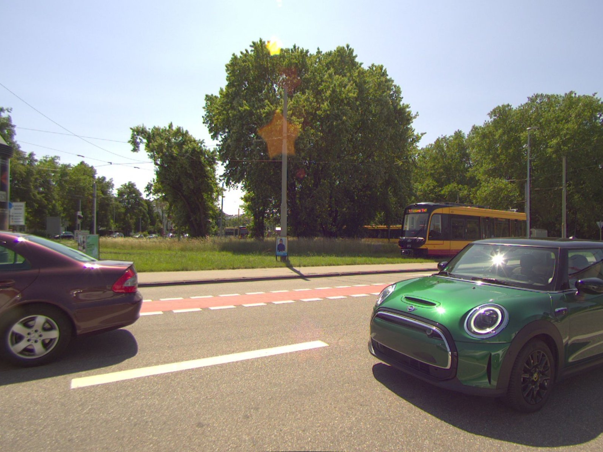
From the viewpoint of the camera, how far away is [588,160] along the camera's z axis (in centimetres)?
4999

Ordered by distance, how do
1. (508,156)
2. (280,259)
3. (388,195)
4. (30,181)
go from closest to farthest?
(280,259) → (388,195) → (508,156) → (30,181)

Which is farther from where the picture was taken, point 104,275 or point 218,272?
point 218,272

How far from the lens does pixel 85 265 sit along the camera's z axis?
4247 mm

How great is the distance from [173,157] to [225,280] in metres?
30.6

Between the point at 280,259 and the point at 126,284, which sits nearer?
the point at 126,284

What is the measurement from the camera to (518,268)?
511cm

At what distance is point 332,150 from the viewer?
31.3m

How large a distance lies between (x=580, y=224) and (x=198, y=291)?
2789 inches

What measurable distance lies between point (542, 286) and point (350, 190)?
116 ft

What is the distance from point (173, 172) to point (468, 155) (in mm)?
64307

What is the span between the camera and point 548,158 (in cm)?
5070

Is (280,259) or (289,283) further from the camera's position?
(280,259)

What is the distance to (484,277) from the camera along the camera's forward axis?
12.7ft

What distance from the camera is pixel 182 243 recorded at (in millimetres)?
25473

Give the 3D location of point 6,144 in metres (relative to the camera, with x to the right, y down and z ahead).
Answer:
(-11.05, -2.93, 14.09)

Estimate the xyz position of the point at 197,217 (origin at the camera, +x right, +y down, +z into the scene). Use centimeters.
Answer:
(-1190, -87, 4257)

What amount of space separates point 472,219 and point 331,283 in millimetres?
20843

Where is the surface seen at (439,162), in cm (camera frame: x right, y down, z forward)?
(2963, -1314, 7948)

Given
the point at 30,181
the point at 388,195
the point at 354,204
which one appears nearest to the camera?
the point at 354,204

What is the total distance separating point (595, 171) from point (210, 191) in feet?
170

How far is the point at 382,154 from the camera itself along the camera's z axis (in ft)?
131

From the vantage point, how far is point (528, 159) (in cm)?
5387
